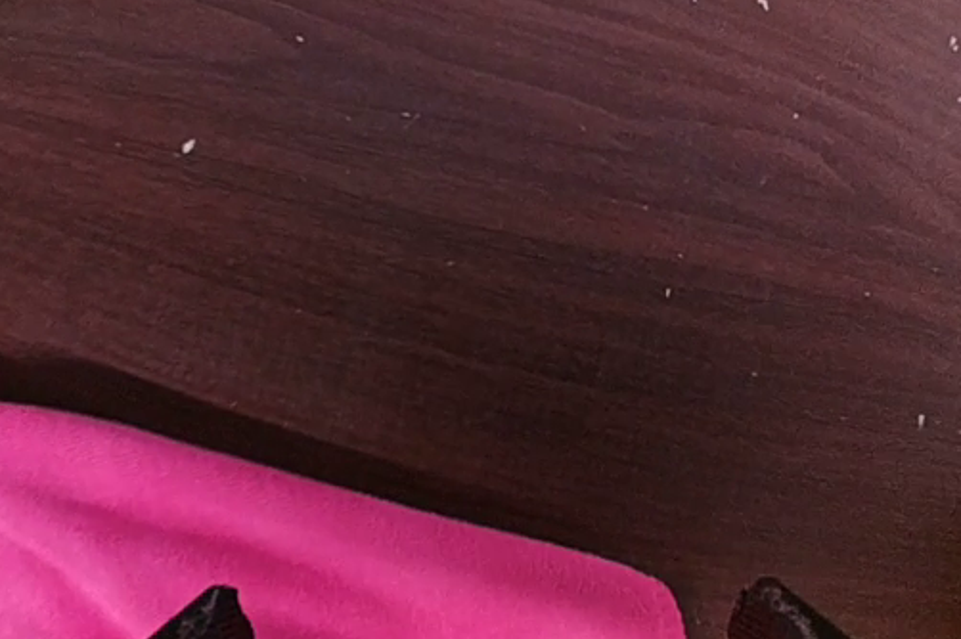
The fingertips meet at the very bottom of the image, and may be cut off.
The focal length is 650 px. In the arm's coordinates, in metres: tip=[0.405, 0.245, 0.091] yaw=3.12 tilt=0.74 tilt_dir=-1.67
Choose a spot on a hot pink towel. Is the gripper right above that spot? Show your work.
Hot pink towel: at (35, 540)
Spot straight below the gripper: (476, 575)
Offset right in the image ≈ -0.120 m
Offset up in the image ≈ 0.000 m
Image right, in the arm's axes = (cos(yaw), sin(yaw)) = (cos(3.12), sin(3.12)) = (-1.000, 0.022)
Image up, in the arm's axes = (-sin(yaw), cos(yaw)) = (-0.022, -1.000)
Move = offset right × image right + offset up × image up = -0.120 × (-1.000, 0.022) + 0.000 × (-0.022, -1.000) = (0.120, -0.003) m
New position = tip + move = (0.405, 0.245) + (0.120, -0.003) = (0.525, 0.242) m
Distance to move = √(0.120² + (-0.003)²) = 0.120 m
Lined up (within 0.02 m)? 0.120 ≥ 0.02, so no
